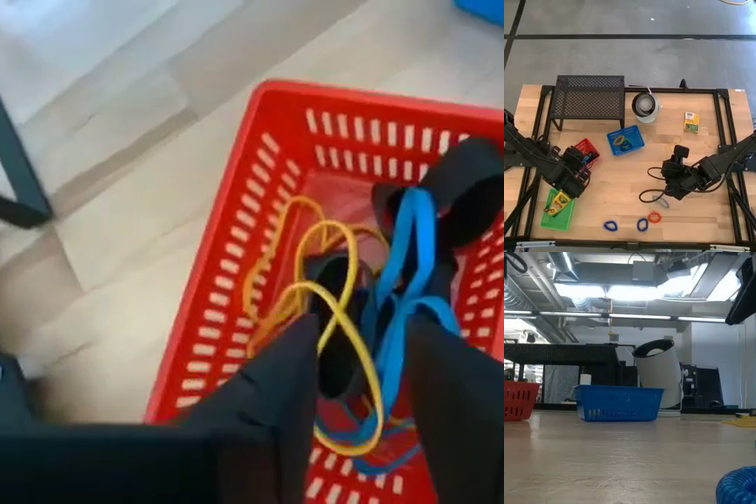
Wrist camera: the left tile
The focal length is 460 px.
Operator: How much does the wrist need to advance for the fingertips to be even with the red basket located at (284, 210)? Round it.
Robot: Roughly 5 inches
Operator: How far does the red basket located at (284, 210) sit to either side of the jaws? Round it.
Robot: Left by 1 inch
